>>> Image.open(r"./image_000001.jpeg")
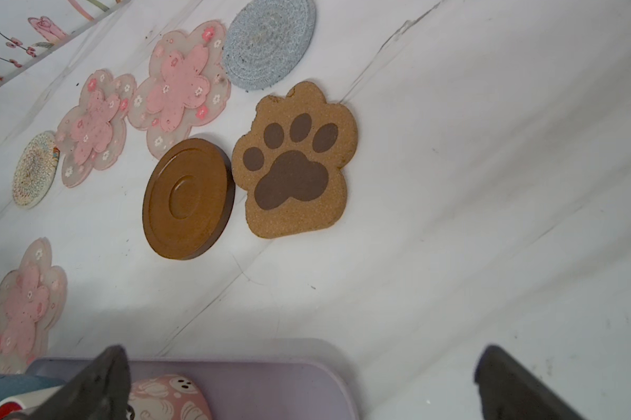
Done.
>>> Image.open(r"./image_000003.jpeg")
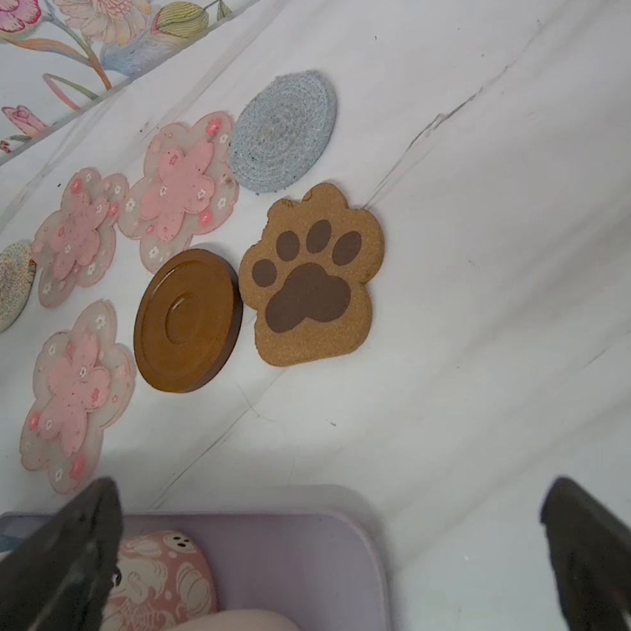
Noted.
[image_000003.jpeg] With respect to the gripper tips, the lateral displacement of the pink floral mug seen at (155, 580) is 93 millimetres left.
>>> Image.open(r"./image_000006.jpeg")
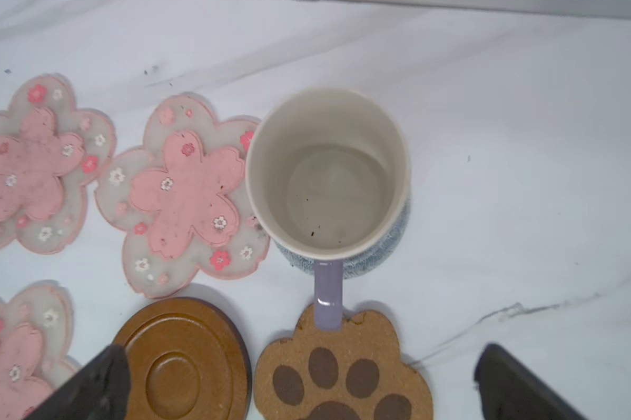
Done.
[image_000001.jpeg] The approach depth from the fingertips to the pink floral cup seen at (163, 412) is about 78 millimetres.
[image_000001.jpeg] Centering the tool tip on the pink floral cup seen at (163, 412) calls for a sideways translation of 87 millimetres left.
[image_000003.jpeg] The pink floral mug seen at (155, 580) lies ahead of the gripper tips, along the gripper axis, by 76 millimetres.
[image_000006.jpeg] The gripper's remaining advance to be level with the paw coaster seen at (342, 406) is 78 millimetres.
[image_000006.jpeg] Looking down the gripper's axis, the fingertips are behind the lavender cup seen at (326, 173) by 178 millimetres.
